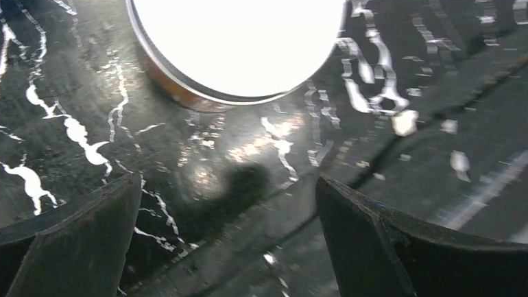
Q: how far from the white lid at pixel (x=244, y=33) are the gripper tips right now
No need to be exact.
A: 7 centimetres
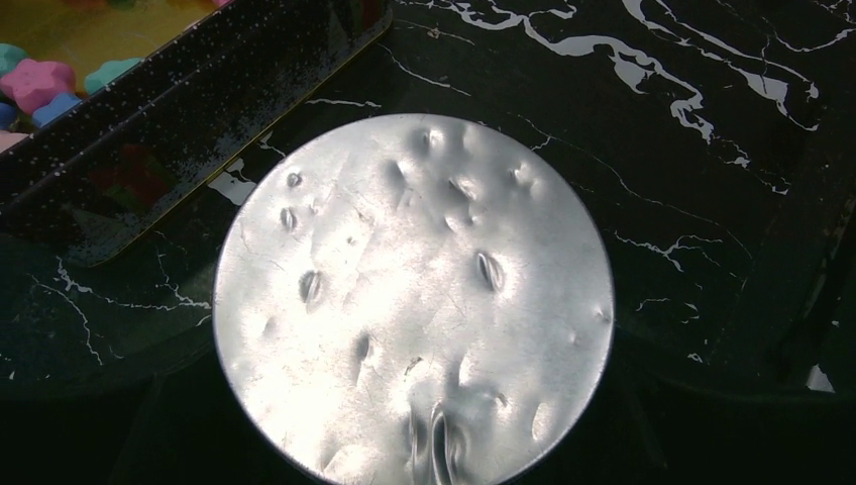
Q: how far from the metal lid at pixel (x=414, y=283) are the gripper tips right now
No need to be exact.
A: 6 centimetres
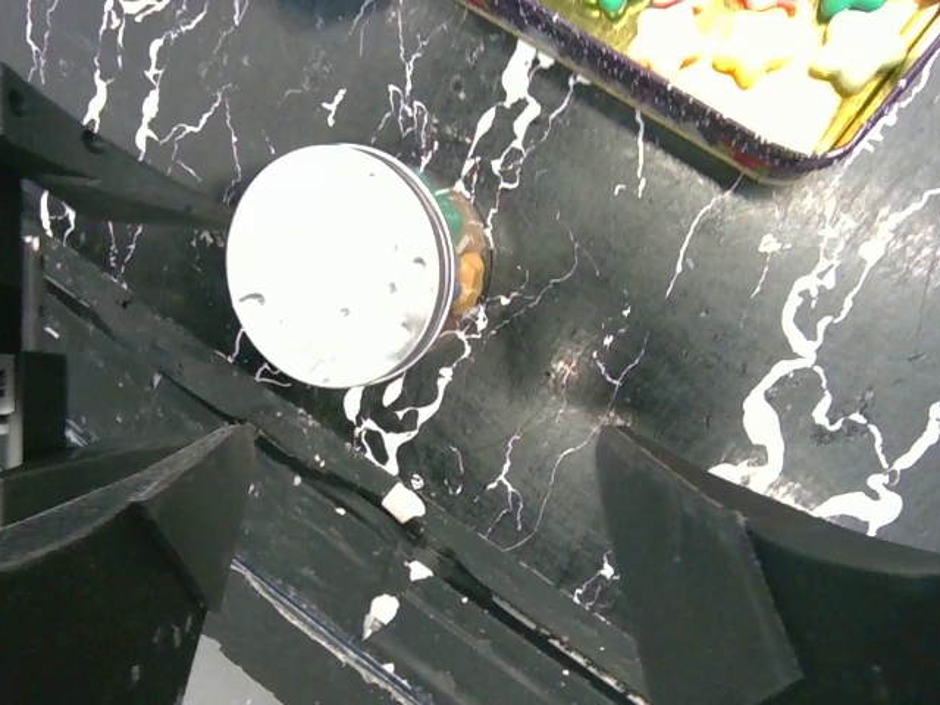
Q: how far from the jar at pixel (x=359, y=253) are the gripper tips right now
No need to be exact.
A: 9 centimetres
